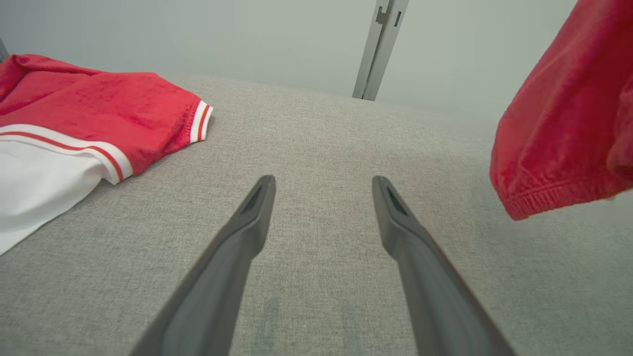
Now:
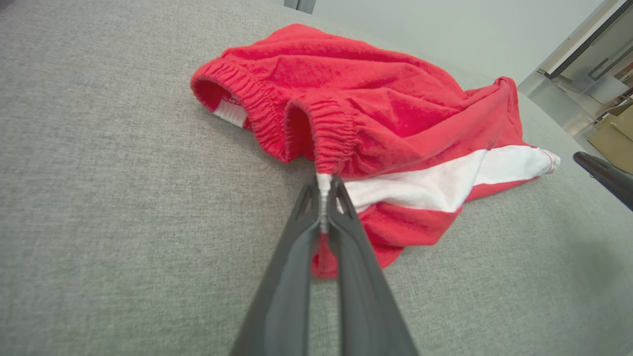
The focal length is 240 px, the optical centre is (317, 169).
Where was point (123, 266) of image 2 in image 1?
[307, 289]
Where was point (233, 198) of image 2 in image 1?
[361, 250]
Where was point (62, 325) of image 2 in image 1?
[280, 321]
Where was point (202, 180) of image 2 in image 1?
[340, 237]
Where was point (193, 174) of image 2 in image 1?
[335, 233]
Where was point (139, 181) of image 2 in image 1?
[307, 237]
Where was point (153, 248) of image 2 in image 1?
[321, 279]
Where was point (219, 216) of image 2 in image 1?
[355, 262]
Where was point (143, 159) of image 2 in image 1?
[306, 223]
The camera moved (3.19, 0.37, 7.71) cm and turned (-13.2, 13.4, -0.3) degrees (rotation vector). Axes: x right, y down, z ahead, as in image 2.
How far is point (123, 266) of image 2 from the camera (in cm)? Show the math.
Match in image 1: (307, 289)
Lens distortion: too large to triangulate
Depth by eye ~ 9.3 cm
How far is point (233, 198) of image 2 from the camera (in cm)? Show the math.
Match in image 1: (361, 250)
Lens distortion: small
Without the rotation = (361, 250) rotated by (13.2, -13.4, 0.3) degrees = (303, 191)
Shift in x = 303 - 233 = 70 px
Pixels from centre = 303 - 317 = -14 px
Depth = (focal length * move right - pixels from centre * move ahead) / shift = (240 * 3.19 - (-14) * 7.71) / 70 = (765.6 - (-107.94)) / 70 = 873.54 / 70 = 12.5 cm
